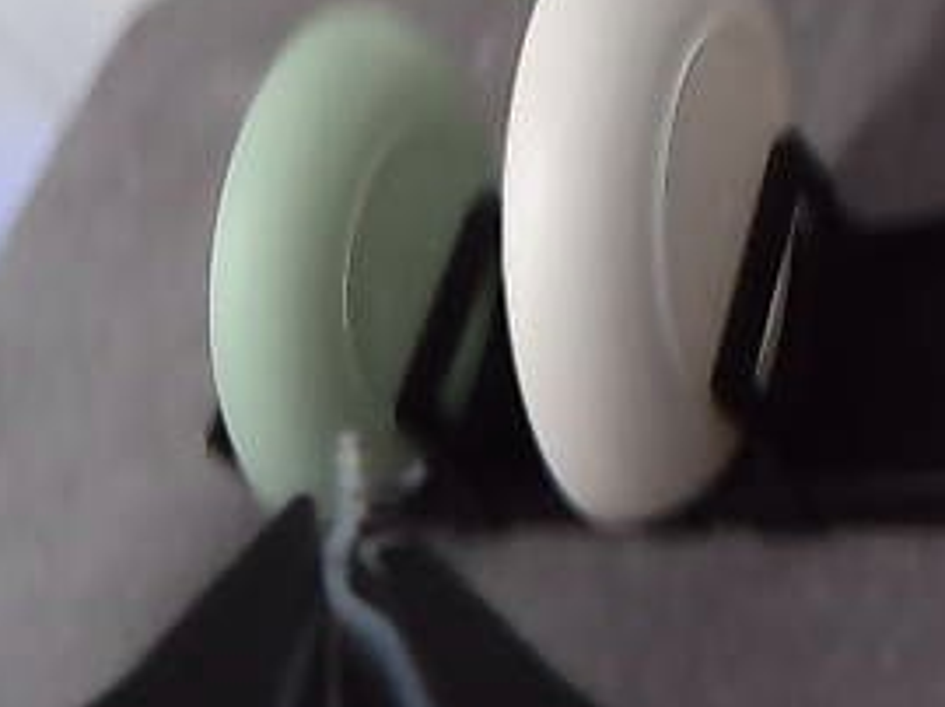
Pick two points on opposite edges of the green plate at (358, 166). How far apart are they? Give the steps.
Physical size ≈ 18.1 cm
Opposite edges: (270, 506), (402, 20)
Apparent size = √((402 - 270)² + (506 - 20)²) = 504 px
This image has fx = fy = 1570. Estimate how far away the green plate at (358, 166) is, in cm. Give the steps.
Depth = focal length × physical size / apparent size = 1570 × 18.1 / 504 = 56.4 cm
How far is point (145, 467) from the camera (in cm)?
80.5
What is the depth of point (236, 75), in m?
1.02
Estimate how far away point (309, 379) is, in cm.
52.9
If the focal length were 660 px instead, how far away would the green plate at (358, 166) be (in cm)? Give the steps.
Depth = focal length × physical size / apparent size = 660 × 18.1 / 504 = 23.7 cm
